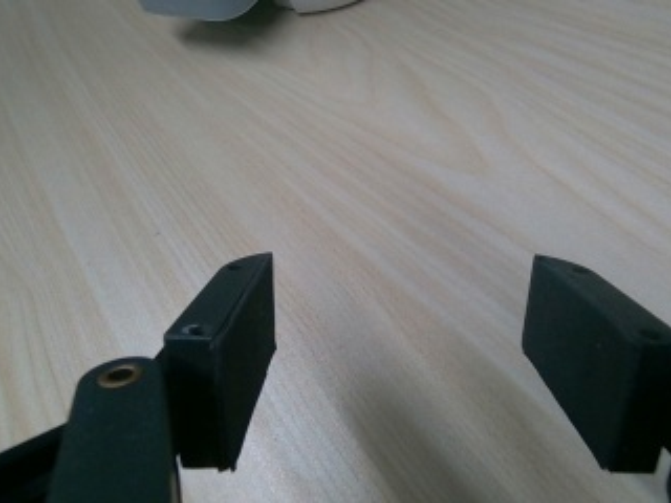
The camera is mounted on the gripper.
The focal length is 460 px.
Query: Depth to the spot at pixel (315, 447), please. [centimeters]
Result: 12.2cm from the camera.
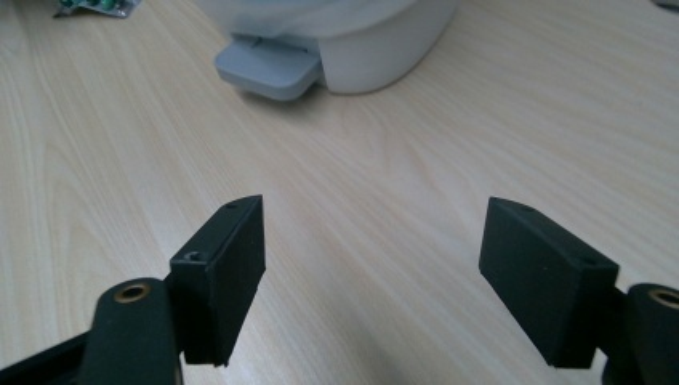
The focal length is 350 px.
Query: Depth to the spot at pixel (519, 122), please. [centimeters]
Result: 21.3cm from the camera.
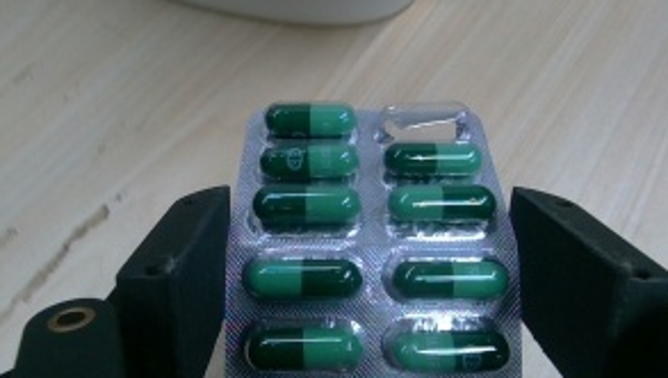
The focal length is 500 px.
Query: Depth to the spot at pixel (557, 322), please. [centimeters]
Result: 8.3cm from the camera.
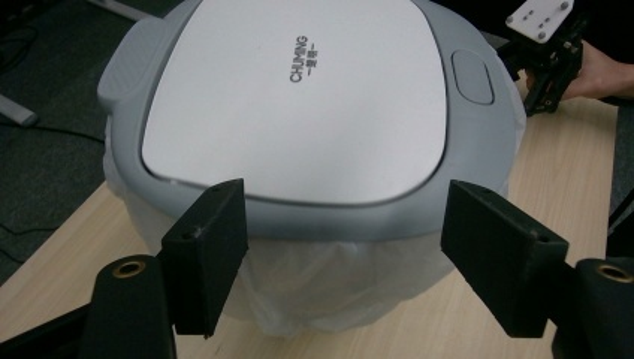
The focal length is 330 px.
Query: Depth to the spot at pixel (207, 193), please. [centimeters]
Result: 8.9cm from the camera.
